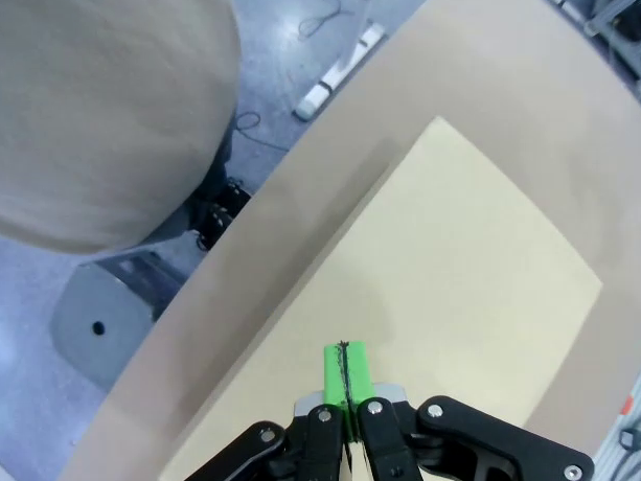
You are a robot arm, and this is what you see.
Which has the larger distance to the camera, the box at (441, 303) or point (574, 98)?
point (574, 98)
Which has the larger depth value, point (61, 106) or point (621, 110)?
point (621, 110)
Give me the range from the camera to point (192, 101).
31.6 cm
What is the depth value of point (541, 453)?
6.9 cm
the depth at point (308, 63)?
132.5 cm
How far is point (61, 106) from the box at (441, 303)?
28.8 cm
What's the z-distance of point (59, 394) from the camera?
114.1 cm
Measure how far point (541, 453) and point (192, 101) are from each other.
34.7 cm
